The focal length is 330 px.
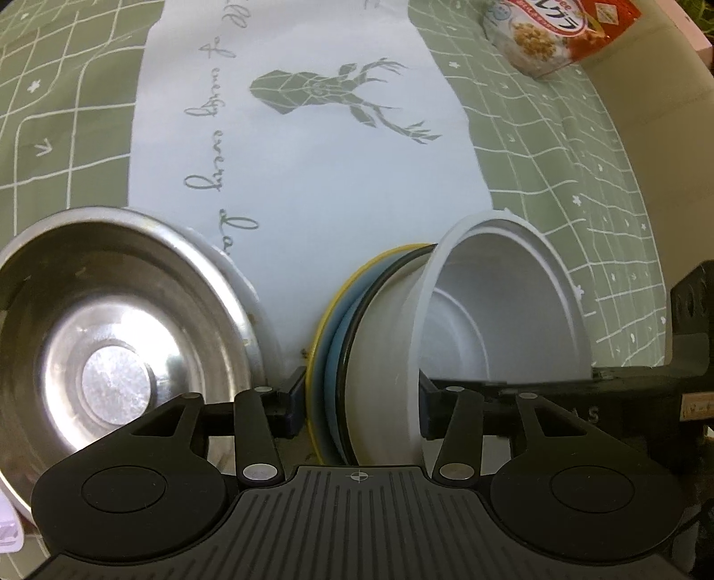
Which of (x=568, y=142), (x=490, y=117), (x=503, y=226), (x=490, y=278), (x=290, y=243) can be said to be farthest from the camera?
(x=568, y=142)

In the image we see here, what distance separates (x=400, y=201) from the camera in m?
0.246

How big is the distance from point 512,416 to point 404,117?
26.2 cm

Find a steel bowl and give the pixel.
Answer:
(111,338)

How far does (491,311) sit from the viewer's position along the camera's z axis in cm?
18.7

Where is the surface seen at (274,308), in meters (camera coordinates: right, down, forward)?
(-0.050, 0.008, 0.197)

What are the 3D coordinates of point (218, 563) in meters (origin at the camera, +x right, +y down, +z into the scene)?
(-0.021, 0.041, 0.035)

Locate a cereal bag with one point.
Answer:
[554,31]

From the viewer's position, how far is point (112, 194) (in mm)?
166

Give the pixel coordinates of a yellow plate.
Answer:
(327, 313)

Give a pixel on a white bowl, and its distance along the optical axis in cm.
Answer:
(499,312), 18.5 cm

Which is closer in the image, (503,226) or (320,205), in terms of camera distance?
(503,226)

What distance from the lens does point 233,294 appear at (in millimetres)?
145

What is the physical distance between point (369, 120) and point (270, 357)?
200mm

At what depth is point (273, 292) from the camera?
19.9 cm

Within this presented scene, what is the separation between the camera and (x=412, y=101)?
0.273 metres

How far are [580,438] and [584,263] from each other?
28.3cm

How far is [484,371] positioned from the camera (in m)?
0.197

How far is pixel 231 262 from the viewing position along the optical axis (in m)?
0.192

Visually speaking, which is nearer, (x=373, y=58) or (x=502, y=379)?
(x=502, y=379)

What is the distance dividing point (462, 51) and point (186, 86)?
13.33 inches
